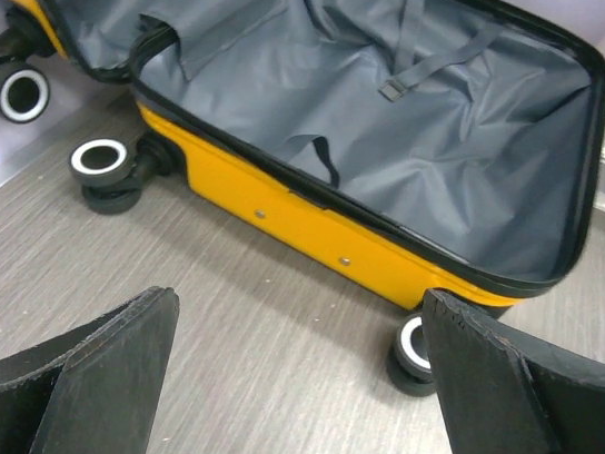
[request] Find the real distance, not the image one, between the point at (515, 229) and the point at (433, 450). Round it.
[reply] Estimated: 9in.
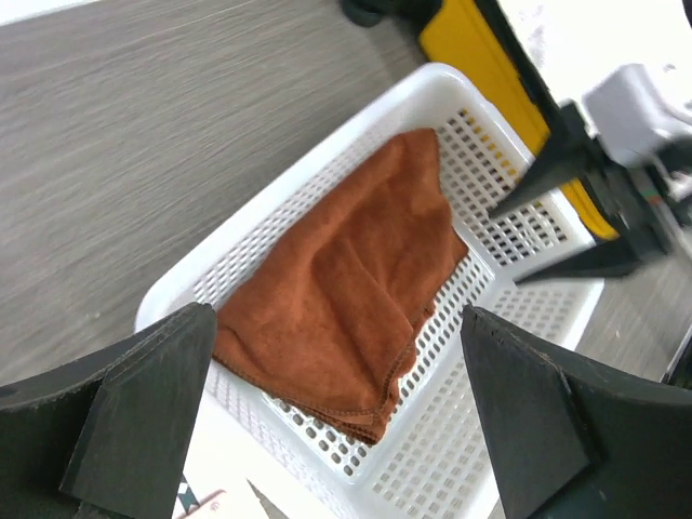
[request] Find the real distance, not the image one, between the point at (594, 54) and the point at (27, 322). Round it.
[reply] Estimated: 23in.
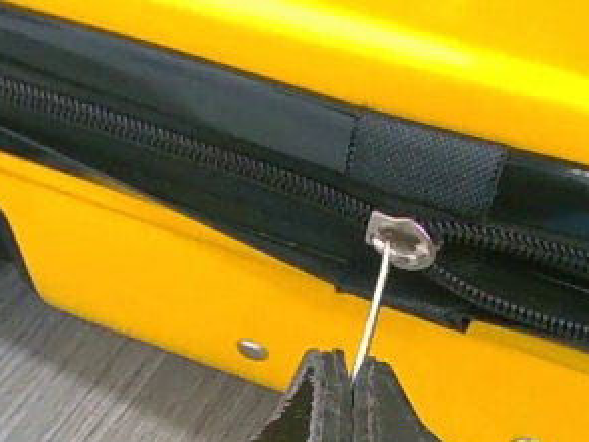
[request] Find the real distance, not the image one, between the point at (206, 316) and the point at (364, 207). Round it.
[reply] Estimated: 4in.
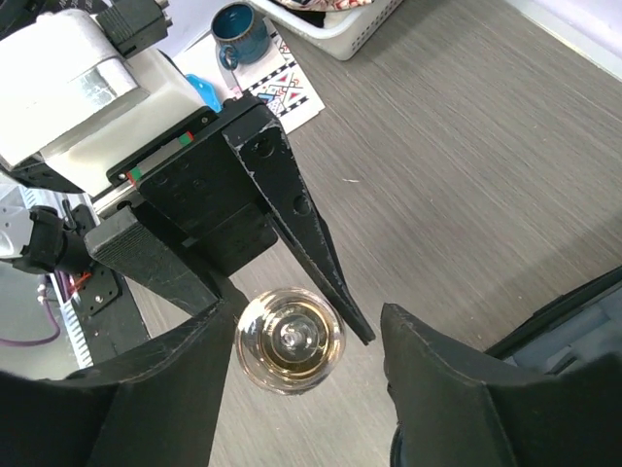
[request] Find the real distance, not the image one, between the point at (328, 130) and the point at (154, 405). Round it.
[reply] Estimated: 19in.
